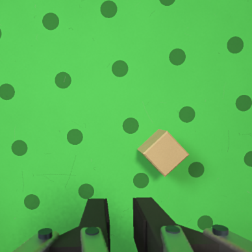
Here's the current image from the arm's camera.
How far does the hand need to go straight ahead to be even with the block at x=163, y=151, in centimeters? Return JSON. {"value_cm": 9.0}
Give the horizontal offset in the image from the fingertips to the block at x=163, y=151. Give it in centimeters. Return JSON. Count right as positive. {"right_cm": 4.8}
